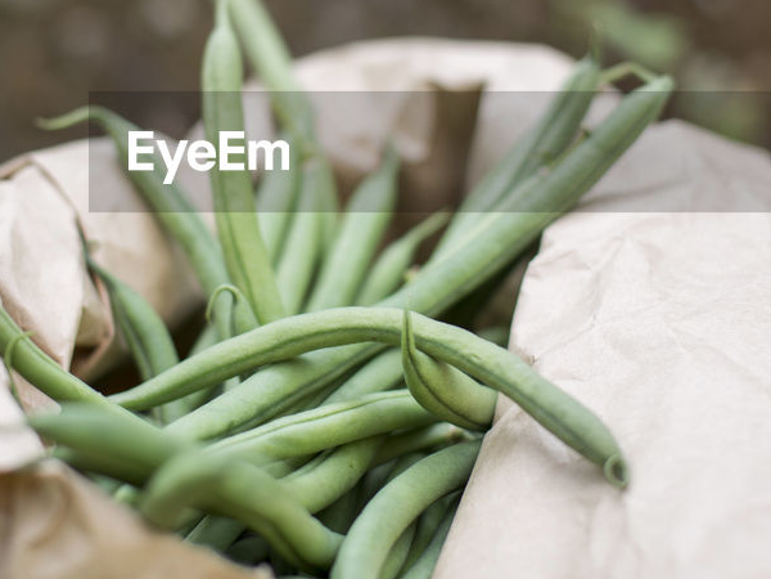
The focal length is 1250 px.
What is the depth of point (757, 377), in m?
0.255
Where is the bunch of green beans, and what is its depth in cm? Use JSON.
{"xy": [321, 348], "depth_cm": 28.5}
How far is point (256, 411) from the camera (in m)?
0.276
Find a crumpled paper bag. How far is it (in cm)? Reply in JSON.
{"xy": [531, 543], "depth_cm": 24.2}
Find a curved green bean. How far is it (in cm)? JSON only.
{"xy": [388, 333], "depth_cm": 27.3}
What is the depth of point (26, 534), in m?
0.226
